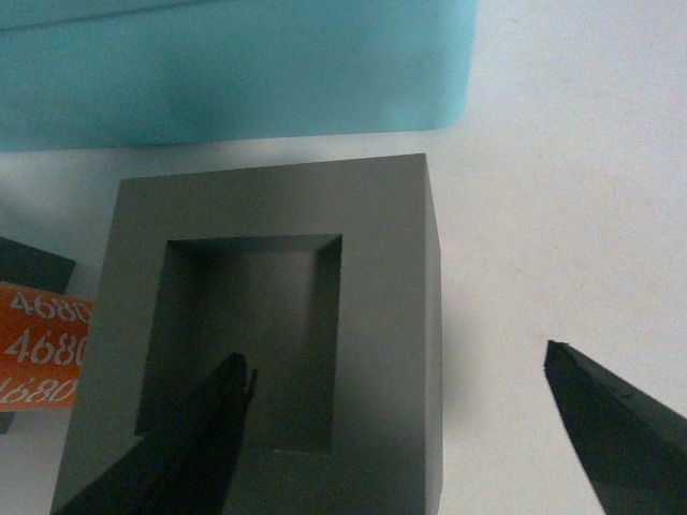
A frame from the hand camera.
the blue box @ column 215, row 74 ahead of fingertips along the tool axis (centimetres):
10.4
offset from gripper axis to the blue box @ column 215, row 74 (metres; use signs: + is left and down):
+0.058, -0.050
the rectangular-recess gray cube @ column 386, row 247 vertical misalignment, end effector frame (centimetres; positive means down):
-2.3
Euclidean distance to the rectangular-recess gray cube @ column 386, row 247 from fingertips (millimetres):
26
